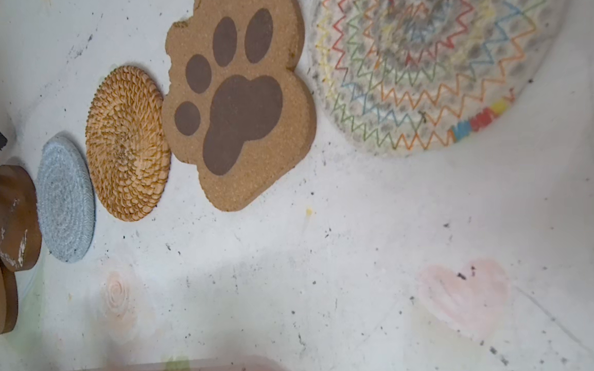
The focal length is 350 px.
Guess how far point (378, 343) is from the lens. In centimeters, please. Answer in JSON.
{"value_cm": 16.0}
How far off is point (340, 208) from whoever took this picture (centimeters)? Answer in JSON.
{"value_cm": 17.6}
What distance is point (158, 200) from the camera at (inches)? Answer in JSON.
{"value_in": 10.4}
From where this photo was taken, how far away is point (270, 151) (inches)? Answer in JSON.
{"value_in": 7.7}
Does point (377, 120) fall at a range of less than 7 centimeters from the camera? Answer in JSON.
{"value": false}
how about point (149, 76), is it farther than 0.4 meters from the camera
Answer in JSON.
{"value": false}
